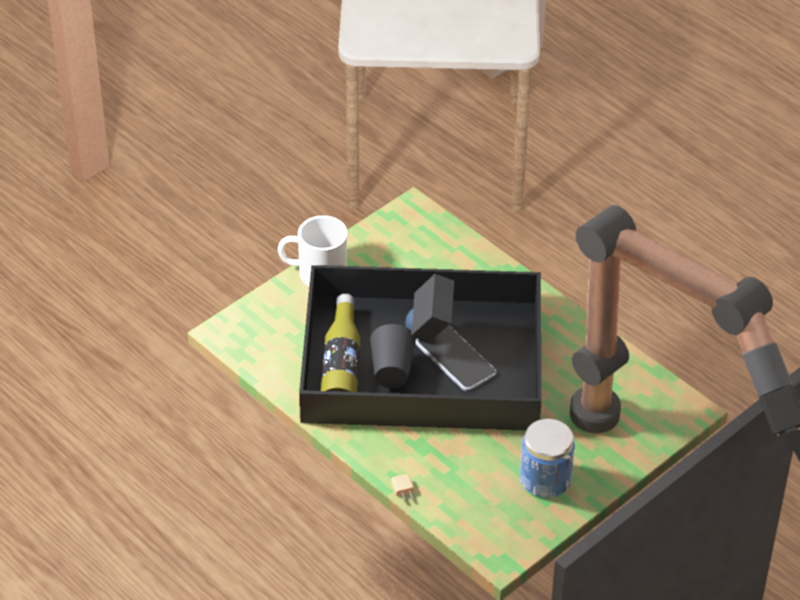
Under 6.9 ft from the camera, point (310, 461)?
no

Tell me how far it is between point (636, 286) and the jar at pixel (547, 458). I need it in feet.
Roughly 5.0 ft.

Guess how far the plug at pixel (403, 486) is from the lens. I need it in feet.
It's 11.8 ft away.

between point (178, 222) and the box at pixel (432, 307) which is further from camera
Point (178, 222) lies farther out.

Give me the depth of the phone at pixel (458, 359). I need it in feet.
Depth: 12.5 ft.

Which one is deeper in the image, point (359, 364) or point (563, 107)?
It would be point (563, 107).

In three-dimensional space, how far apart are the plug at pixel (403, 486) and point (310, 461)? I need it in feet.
Just about 3.4 ft.

